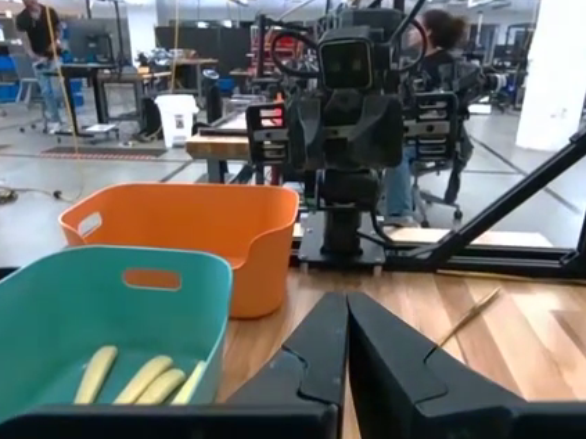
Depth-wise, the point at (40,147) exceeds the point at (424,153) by 475.8 centimetres.
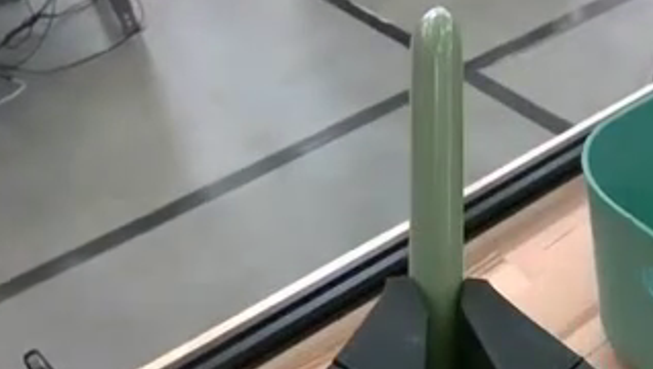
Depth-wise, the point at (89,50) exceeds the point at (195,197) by 90.6 centimetres.
